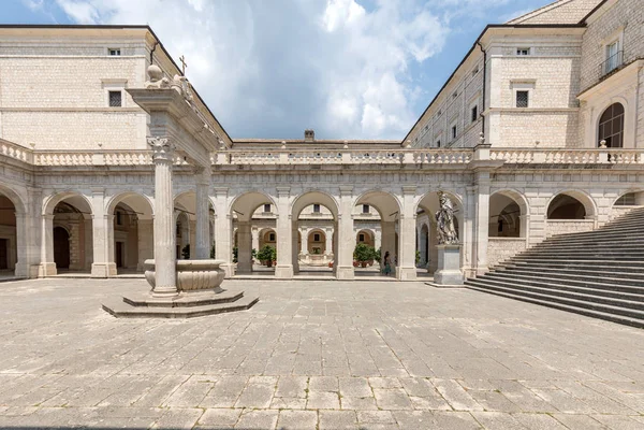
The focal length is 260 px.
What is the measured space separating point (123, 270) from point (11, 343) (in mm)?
18641

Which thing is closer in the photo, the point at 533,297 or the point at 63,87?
the point at 533,297

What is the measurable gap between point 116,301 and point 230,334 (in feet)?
16.5

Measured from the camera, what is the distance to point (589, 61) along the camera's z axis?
18812 millimetres

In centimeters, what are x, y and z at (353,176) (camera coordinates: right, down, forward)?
(191, -229, 1584)

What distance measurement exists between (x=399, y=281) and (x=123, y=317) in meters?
13.1

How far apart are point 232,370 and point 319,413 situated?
5.59 ft

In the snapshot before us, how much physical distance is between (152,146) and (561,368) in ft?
33.4

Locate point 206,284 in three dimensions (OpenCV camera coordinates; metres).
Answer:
(-3.50, 2.10, 7.99)

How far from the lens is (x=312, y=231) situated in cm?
4072

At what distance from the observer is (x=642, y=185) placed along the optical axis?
14.5 m

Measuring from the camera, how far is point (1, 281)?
1419 centimetres

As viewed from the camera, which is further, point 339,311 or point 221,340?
point 339,311

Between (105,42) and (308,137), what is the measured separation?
20723 mm

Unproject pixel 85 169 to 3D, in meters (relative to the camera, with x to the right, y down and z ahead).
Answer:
(-14.18, -2.73, 15.77)

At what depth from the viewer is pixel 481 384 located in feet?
12.5

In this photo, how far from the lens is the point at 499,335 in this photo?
5918 mm

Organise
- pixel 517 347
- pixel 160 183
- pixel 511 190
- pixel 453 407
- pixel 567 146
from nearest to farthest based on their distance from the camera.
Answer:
1. pixel 453 407
2. pixel 517 347
3. pixel 160 183
4. pixel 511 190
5. pixel 567 146

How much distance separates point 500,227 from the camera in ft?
74.9

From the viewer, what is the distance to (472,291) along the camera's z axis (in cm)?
1202

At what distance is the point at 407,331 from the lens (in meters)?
6.15

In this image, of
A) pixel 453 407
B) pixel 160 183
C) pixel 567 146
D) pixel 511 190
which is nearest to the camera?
pixel 453 407

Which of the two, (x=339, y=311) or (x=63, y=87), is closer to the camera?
(x=339, y=311)
